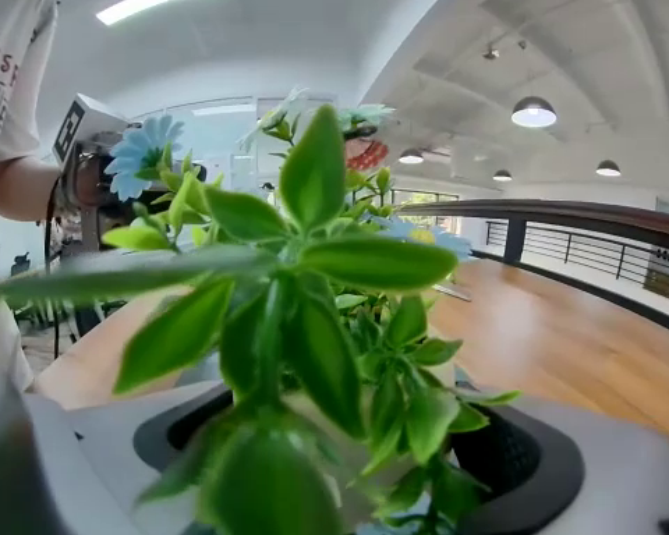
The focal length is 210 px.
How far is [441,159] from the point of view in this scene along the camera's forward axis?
4556 mm

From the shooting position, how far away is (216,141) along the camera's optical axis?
6.941 feet

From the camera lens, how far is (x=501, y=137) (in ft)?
13.581

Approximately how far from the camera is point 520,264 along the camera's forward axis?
1.952ft

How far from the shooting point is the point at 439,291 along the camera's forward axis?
0.357m

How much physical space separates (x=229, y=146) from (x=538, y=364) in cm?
288.7

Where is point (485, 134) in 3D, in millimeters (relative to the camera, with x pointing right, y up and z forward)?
(3772, 3506, 4220)

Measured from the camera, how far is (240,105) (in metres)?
2.073

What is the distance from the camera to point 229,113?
2.068 metres

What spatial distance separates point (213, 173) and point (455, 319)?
2.738 meters

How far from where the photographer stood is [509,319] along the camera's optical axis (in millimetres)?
243

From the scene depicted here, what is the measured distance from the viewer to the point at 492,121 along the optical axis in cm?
370.1

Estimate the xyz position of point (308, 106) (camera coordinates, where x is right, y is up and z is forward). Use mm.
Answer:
(-320, 1893, 2187)

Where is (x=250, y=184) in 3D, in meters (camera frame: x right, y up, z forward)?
(-0.980, 0.971, 2.327)
